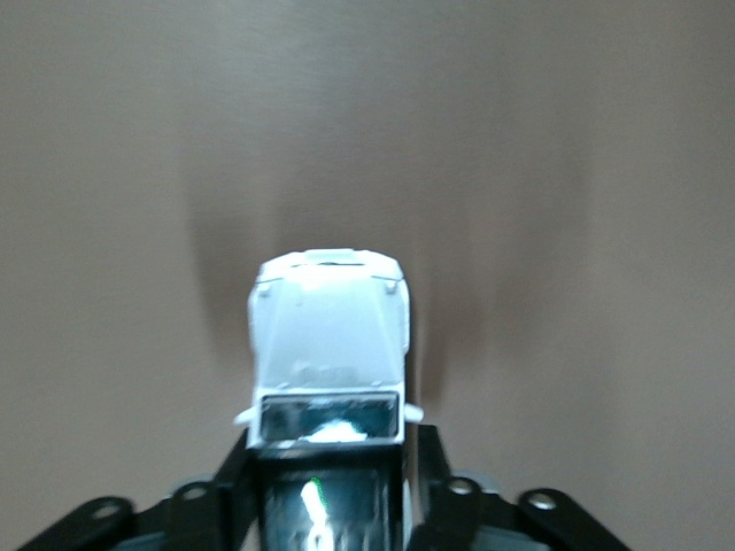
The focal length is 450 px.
In this image, the depth of point x=207, y=351 is roughly 158 mm.
The white jeep toy at pixel x=331, y=333 lies at a distance from point x=207, y=351 of about 52 mm.
Point x=29, y=280 lies at roughly 153 mm from the camera.
In camera coordinates, the white jeep toy at pixel x=331, y=333 has a depth of 136 mm.
Measured in 3D, the distance from point x=108, y=92 to point x=608, y=29 is 164 mm.
The estimated depth of point x=608, y=29 from the camera is 143 mm.
The distance between the lens and point x=108, y=92 is 144 mm.
Looking through the camera, point x=286, y=388 is about 134 mm away.
